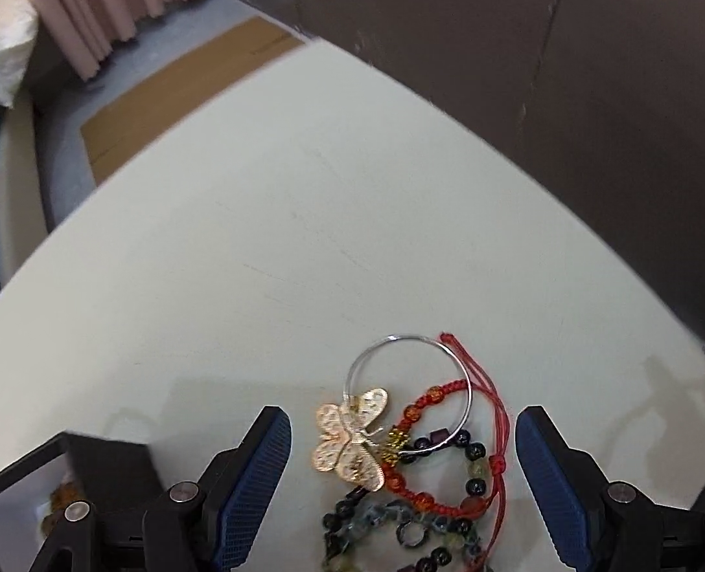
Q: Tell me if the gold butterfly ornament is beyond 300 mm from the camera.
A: no
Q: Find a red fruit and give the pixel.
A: This image doesn't seem to have a red fruit in it.
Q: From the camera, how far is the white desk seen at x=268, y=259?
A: 190 mm
